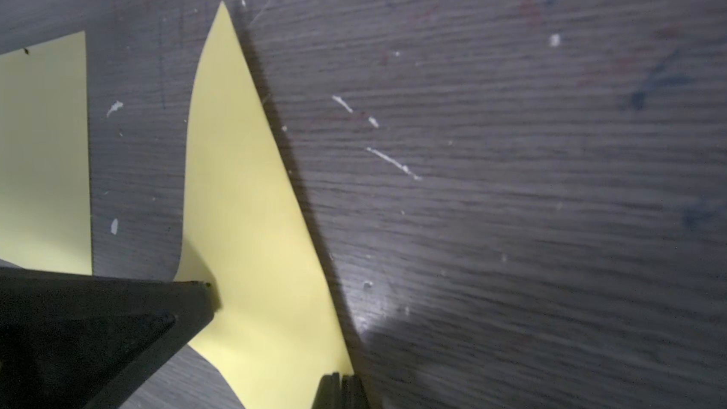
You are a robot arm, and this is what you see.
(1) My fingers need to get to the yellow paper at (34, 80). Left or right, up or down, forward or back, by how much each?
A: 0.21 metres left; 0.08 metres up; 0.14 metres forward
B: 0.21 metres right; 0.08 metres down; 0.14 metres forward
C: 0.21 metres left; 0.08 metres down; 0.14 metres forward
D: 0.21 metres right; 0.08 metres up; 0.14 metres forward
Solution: A
